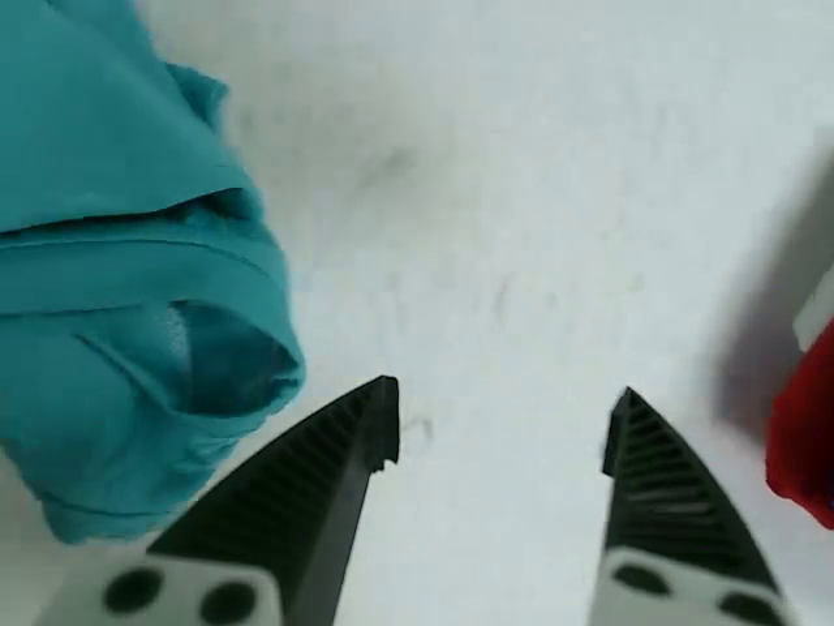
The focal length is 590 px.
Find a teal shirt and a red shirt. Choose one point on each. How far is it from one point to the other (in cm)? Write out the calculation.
Teal shirt: pixel (119, 261), depth ≈ 15.3 cm
Red shirt: pixel (802, 445), depth ≈ 18.0 cm
Gap across the image ≈ 20.1 cm
Depth gap = 18.0 - 15.3 = 2.7 cm
Distance = sqrt(gap across the image^2 + depth gap^2) = sqrt(20.1^2 + 2.7^2) = 20.3 cm
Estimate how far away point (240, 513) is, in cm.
8.9
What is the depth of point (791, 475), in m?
0.18
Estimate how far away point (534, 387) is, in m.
0.21
